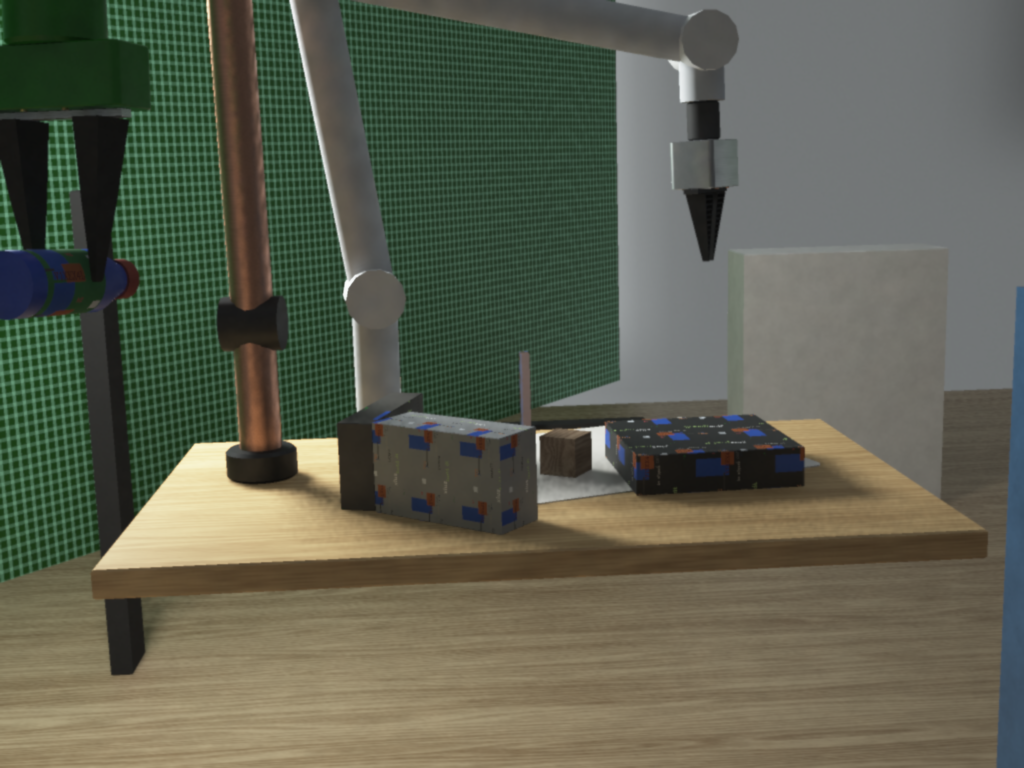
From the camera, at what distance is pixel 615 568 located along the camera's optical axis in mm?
1194

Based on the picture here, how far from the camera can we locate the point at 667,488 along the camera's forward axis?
1.360 meters

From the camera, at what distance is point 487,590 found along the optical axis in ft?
11.658

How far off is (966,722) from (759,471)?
1585mm

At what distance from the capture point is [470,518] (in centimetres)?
125.5

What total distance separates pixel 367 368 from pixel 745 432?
17.80 inches

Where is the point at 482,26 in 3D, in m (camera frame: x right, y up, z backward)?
(-0.127, 1.534, -5.506)

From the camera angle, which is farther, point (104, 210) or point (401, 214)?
point (401, 214)

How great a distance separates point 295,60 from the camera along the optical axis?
4579 mm

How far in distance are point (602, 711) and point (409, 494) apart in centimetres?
161.1

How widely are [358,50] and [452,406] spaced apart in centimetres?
155.3

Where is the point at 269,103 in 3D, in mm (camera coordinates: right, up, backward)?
(-848, 981, -4489)

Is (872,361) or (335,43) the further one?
(872,361)

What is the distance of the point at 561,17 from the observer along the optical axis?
4.939ft

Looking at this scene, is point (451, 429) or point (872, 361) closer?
point (451, 429)

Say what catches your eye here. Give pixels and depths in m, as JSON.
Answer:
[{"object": "box", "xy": [703, 454], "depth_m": 1.358}]

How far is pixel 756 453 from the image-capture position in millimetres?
1365

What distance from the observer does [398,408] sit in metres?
1.397
